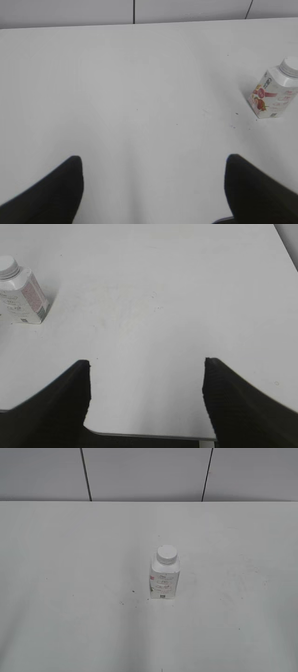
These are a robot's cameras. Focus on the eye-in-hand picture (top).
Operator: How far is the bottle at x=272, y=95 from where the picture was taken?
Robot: 0.388 meters
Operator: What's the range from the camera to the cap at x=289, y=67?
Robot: 0.358 meters
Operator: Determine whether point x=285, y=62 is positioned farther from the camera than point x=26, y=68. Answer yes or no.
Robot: no
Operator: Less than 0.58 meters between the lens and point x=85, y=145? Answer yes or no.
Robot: yes
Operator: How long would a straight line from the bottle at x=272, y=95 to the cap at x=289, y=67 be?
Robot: 0.053 meters
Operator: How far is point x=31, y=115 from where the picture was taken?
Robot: 0.423 meters
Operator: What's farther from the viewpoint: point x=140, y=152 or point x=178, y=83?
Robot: point x=178, y=83
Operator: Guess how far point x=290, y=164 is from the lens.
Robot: 0.375 meters
